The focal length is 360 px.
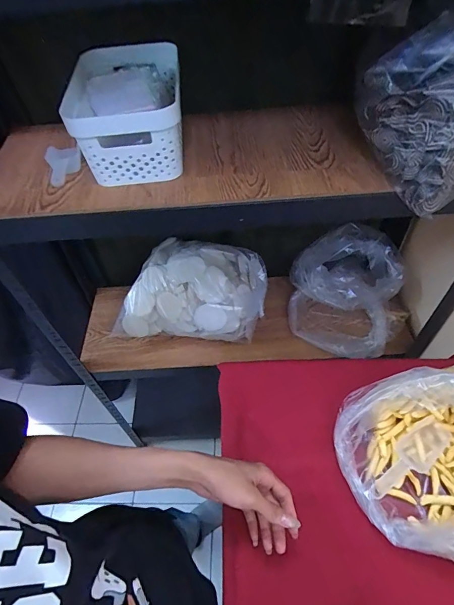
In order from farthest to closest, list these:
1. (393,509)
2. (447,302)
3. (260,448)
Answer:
(447,302)
(260,448)
(393,509)

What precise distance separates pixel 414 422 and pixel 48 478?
0.537 m

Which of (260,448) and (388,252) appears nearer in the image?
(260,448)

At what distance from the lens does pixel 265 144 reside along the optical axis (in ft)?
2.141

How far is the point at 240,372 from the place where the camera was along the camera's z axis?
72.7cm

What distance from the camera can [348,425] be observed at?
0.572 metres

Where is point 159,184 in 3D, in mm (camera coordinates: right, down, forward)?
(-110, -192, 592)

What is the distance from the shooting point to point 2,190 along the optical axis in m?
0.618

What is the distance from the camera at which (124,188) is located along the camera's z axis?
609 millimetres

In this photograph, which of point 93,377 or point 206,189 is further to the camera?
point 93,377

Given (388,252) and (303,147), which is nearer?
(303,147)

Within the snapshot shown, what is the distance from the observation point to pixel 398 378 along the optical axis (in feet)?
1.861

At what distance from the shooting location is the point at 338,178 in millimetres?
575

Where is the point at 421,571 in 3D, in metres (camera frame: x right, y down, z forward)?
(0.269, 0.373, 0.501)

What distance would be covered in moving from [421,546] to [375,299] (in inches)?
22.02

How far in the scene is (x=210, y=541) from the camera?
49.82 inches

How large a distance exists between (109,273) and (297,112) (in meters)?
0.719

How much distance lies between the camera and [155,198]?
1.897 ft

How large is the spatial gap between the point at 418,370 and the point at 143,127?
548 millimetres

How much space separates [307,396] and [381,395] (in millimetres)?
161

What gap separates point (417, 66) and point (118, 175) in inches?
18.44

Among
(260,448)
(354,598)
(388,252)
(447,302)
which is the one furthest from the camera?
(388,252)

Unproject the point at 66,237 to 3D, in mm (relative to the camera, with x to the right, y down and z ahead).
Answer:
(-271, -110, 614)
